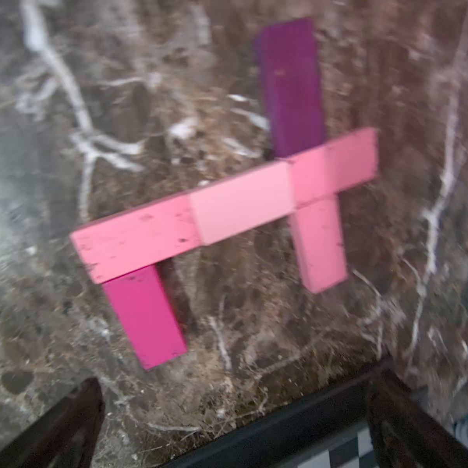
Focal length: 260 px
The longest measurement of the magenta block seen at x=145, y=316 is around 2.3 inches.
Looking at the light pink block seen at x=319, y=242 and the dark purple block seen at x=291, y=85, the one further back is the light pink block.
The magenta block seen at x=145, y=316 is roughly 1.2 inches across.
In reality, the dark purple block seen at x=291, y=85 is 1.3 inches wide.
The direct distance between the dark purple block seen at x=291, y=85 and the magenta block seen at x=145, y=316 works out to 5.8 inches.
